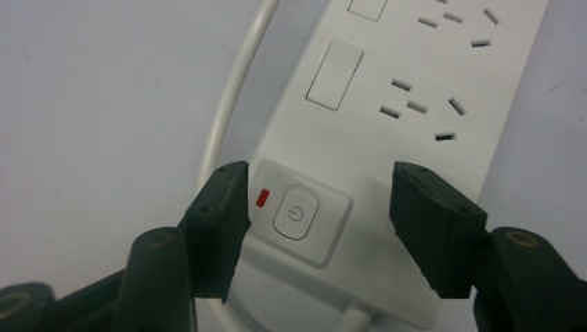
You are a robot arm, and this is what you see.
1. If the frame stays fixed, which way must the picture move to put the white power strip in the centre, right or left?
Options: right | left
left
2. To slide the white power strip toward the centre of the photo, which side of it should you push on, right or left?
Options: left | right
right
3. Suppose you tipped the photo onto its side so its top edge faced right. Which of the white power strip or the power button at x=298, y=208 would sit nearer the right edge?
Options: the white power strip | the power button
the white power strip
